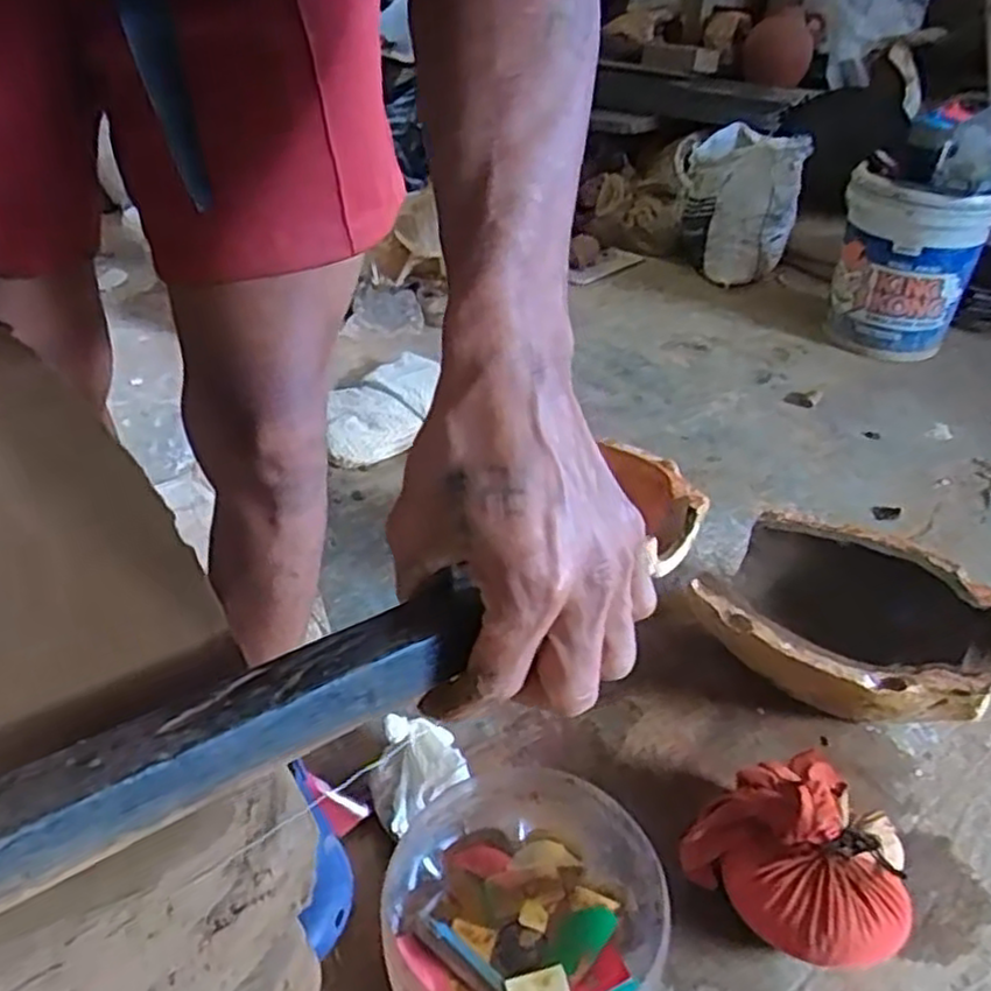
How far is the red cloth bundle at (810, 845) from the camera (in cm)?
80.2
